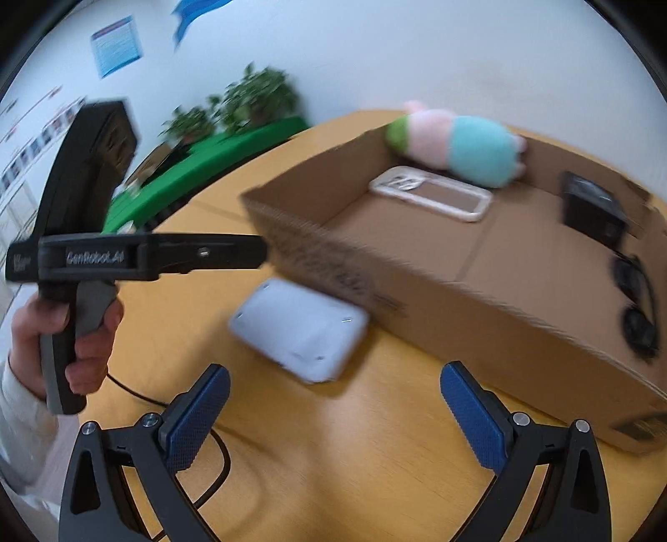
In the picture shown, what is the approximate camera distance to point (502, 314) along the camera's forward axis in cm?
8.8

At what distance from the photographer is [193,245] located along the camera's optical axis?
11.4 cm

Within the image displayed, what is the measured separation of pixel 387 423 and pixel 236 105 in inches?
50.09

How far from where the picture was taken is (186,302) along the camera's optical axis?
271 mm

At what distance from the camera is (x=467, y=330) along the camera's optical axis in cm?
11.4

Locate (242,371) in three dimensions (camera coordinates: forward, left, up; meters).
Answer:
(0.194, 0.076, -0.069)

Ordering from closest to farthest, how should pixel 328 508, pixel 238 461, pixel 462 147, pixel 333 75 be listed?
pixel 328 508
pixel 238 461
pixel 462 147
pixel 333 75

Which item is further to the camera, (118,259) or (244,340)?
(244,340)

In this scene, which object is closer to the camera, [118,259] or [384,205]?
[118,259]

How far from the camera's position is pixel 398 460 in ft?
0.415

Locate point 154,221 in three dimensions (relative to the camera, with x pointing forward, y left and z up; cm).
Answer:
(78.0, 69.5, 26.0)

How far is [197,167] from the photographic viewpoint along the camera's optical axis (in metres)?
0.829

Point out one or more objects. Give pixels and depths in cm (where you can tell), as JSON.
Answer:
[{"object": "black cable", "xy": [227, 459]}, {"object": "white box", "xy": [298, 334], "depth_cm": 18.3}, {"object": "cardboard box", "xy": [459, 317], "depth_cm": 11.1}]

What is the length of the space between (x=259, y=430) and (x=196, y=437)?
0.102 metres

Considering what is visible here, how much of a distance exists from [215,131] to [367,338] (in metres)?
2.025

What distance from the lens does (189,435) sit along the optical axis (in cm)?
6.5

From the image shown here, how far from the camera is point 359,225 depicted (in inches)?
10.92

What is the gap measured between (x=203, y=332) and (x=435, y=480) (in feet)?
0.784
